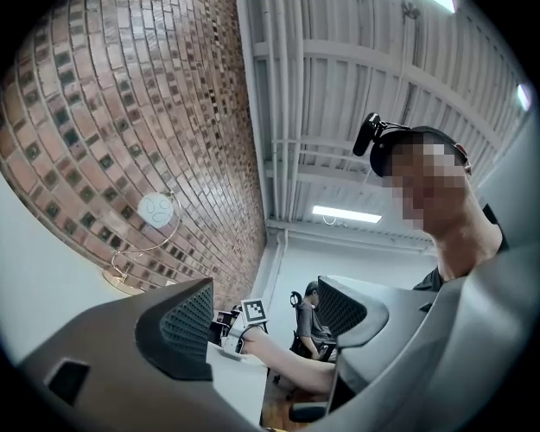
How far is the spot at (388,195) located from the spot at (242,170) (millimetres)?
About 2791 millimetres.

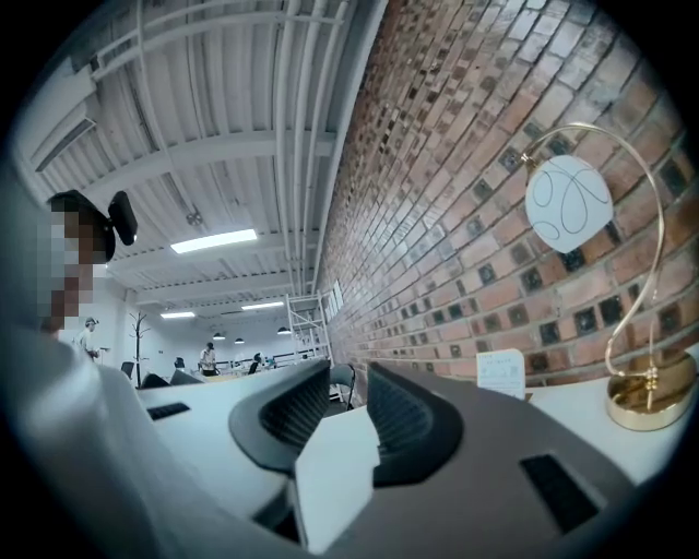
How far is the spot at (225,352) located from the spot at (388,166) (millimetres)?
About 5983 millimetres.

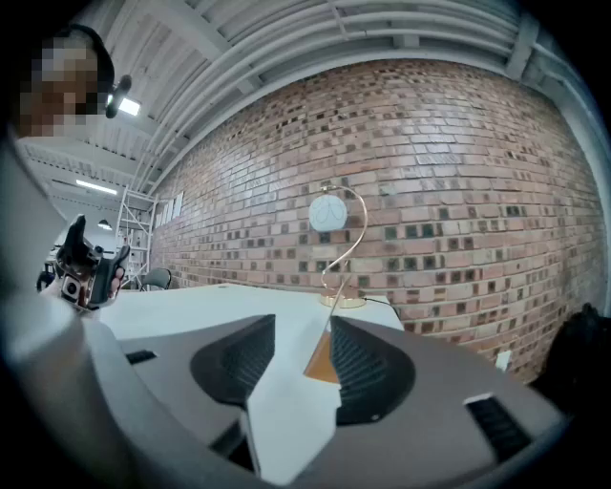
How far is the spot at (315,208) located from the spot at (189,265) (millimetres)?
About 1252 millimetres.

